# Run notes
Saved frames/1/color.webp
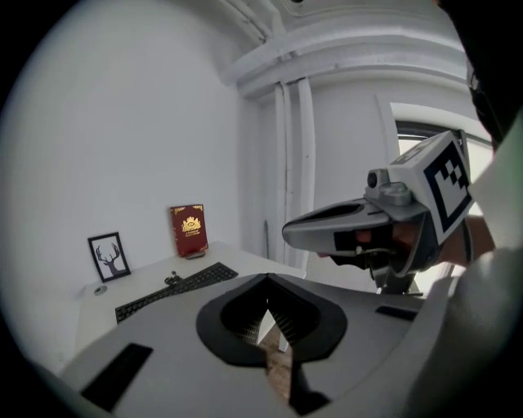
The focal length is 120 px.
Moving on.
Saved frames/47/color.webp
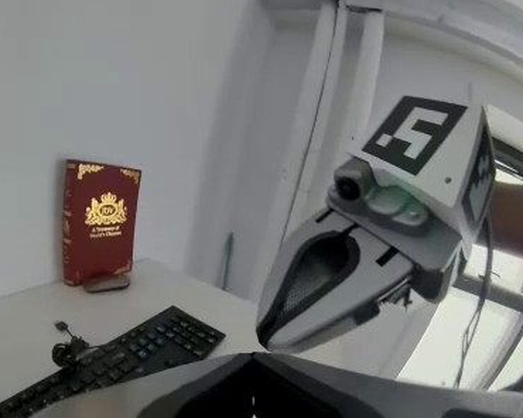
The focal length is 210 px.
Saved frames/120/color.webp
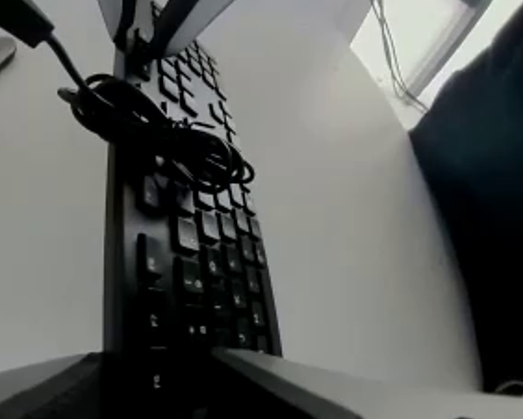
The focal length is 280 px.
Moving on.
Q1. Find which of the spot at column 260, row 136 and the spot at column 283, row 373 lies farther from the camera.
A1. spot at column 260, row 136

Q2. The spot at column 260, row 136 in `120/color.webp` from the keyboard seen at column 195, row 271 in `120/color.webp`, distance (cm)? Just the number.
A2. 18.6

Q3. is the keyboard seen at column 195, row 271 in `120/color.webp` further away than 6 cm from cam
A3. Yes

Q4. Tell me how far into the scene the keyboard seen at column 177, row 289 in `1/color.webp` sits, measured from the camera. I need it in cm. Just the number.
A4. 31.4

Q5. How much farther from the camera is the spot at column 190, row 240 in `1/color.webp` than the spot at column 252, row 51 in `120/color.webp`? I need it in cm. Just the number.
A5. 24.0

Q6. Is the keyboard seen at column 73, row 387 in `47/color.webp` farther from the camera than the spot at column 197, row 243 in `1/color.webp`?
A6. No

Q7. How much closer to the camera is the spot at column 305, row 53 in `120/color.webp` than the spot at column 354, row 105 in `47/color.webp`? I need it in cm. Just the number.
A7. 33.1

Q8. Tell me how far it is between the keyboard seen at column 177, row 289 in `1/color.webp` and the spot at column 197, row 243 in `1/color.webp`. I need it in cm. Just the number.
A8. 33.5

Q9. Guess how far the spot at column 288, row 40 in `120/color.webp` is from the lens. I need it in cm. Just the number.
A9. 41.2

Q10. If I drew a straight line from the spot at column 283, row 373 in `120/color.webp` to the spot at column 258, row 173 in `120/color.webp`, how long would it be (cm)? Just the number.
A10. 18.6

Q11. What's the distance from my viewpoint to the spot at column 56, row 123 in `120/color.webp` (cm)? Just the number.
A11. 18.9

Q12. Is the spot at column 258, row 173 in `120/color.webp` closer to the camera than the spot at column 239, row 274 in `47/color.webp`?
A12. Yes

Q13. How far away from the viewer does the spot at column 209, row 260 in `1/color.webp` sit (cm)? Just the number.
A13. 54.5

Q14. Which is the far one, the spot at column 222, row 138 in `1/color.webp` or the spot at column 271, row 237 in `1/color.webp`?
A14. spot at column 271, row 237 in `1/color.webp`

